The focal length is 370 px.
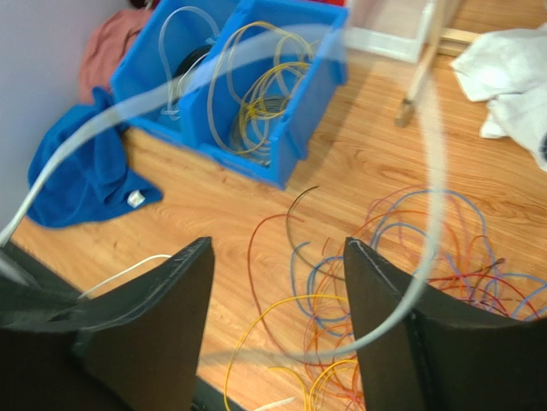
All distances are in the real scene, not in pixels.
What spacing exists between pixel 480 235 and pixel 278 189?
27.0 cm

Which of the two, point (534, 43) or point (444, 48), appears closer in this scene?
point (534, 43)

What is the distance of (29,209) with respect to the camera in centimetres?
64.4

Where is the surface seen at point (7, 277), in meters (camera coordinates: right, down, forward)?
(-0.126, 0.034, 0.174)

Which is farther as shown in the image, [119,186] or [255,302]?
[119,186]

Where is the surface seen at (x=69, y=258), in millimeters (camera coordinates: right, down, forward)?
(-342, 89, 617)

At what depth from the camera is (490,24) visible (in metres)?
0.526

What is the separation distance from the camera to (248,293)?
0.508 m

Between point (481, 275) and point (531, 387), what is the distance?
17.68 inches

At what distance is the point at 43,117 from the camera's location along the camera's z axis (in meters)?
0.697

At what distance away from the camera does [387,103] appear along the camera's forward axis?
0.536 meters

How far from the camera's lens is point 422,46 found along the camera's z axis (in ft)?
1.645

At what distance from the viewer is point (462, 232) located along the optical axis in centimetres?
45.2

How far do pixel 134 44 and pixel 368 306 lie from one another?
0.591 m

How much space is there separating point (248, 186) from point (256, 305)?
17.5 cm

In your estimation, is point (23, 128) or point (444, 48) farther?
point (23, 128)

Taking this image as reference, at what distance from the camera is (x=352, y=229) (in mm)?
494

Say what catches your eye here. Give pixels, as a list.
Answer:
- blurred white cable [432,171]
